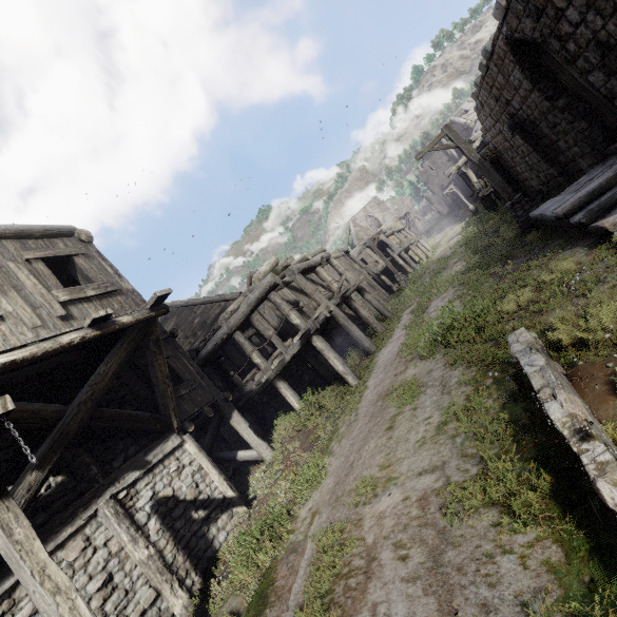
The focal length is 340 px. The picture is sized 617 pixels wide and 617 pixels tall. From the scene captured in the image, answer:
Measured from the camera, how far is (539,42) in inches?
328

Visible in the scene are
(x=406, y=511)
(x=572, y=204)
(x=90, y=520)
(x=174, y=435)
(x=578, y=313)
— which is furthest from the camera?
(x=174, y=435)

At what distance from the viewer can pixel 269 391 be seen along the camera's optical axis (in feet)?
52.0

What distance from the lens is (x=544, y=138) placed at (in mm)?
11611

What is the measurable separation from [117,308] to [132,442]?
3319mm

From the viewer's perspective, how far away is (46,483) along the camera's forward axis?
6668 millimetres

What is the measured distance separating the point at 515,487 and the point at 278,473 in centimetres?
736

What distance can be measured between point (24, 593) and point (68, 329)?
4378 mm

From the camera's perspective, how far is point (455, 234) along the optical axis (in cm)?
3766

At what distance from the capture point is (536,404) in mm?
4393

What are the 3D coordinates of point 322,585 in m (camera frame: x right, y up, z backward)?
(0.17, -3.53, -4.37)

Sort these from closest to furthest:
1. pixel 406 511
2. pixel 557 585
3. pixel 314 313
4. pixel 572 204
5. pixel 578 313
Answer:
pixel 557 585 → pixel 406 511 → pixel 578 313 → pixel 572 204 → pixel 314 313

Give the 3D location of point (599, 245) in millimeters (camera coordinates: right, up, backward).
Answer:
(5912, 1290, -6924)

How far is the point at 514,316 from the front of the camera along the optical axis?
7.07 meters

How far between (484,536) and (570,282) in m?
5.29

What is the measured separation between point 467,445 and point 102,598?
698 centimetres

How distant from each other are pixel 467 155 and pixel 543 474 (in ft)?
38.3

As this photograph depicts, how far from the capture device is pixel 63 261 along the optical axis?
7.83m

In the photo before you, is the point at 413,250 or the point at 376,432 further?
the point at 413,250

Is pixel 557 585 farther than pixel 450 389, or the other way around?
pixel 450 389

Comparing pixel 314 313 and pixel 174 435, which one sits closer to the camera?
pixel 174 435

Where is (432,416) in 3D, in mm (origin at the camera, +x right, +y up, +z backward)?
(2091, -1807, -5744)

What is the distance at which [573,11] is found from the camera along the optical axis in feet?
22.3
